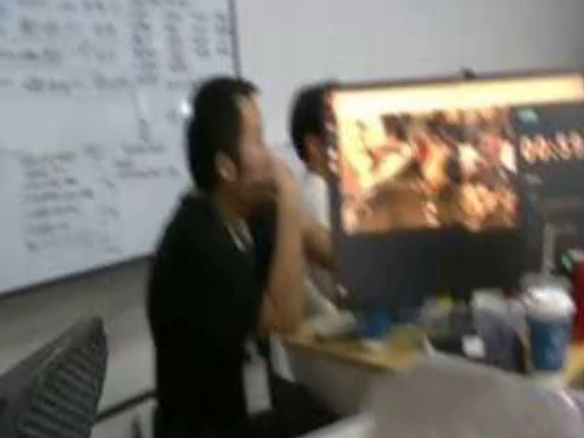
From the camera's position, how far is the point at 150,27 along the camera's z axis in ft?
8.721

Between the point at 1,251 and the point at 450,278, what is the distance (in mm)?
1621

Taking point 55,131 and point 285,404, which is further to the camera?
point 55,131

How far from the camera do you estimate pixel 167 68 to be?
271.0 centimetres

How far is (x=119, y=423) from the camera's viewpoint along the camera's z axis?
9.182ft

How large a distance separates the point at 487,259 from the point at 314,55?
2150mm

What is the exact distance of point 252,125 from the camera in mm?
1686

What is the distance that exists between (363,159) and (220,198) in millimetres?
488

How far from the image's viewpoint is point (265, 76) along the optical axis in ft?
10.310

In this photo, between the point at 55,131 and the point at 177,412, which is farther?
the point at 55,131

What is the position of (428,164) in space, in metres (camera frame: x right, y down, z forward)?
(0.294, -0.088, 1.366)

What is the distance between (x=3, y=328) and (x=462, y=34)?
3.246 meters

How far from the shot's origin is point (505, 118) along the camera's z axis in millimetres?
1359

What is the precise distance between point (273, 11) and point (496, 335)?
2179mm

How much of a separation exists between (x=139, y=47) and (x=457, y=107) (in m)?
1.629

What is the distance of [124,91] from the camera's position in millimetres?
2570

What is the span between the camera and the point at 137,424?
2859 millimetres

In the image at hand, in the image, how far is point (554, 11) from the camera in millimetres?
5357

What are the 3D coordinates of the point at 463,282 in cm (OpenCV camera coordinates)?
(37.4, 10.5, 137.1)

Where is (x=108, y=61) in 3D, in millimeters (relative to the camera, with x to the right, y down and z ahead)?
(-718, -461, 2523)
